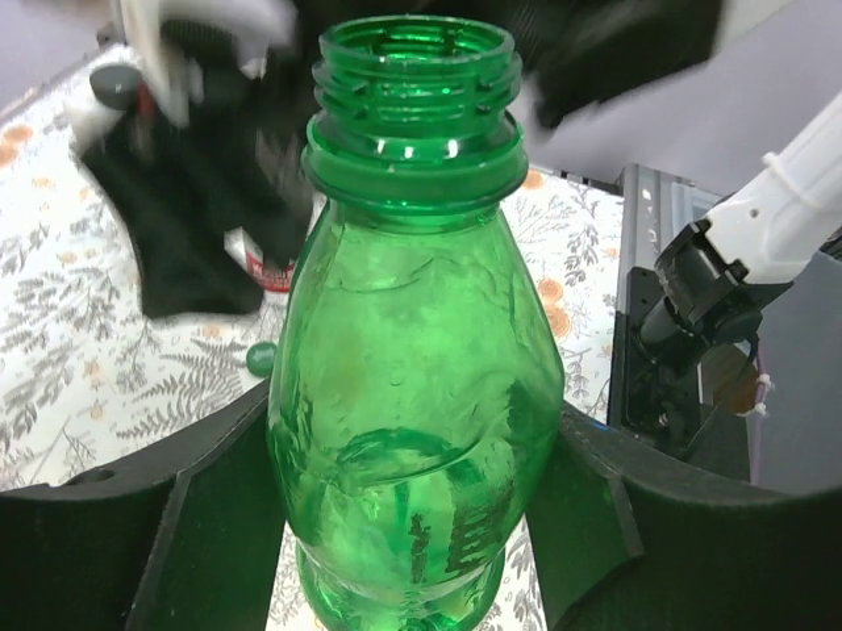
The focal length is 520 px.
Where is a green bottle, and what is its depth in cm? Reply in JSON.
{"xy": [416, 395], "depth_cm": 8.0}
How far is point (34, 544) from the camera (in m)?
0.049
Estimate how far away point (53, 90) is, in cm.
62.0
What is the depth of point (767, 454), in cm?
46.1
